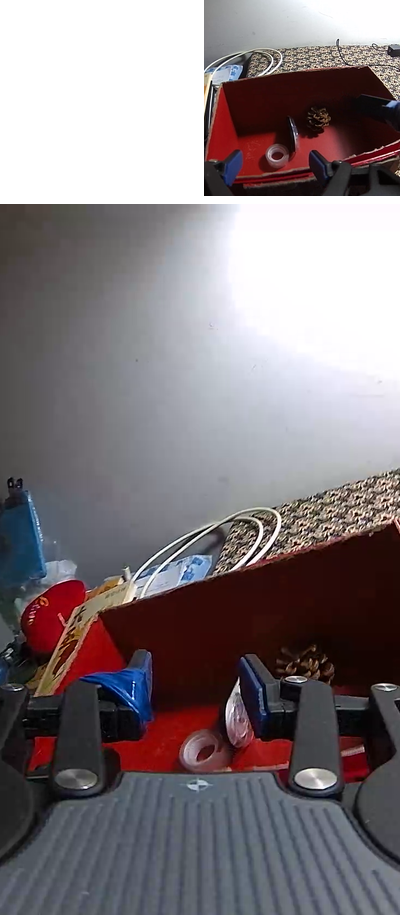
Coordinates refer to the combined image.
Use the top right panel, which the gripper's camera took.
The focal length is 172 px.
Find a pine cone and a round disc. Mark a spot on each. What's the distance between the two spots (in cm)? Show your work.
Pine cone: at (318, 118), depth ≈ 32.3 cm
Round disc: at (293, 134), depth ≈ 31.0 cm
Offset in the image plane ≈ 5.8 cm
Depth offset = 32.3 - 31.0 = 1.3 cm
Straight-line distance = √(offset in the image plane² + depth offset²) = √(5.8² + 1.3²) = 5.9 cm
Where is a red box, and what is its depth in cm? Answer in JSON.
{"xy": [236, 119], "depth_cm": 34.3}
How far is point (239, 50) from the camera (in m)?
0.634
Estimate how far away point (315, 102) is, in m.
0.340
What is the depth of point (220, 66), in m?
0.599
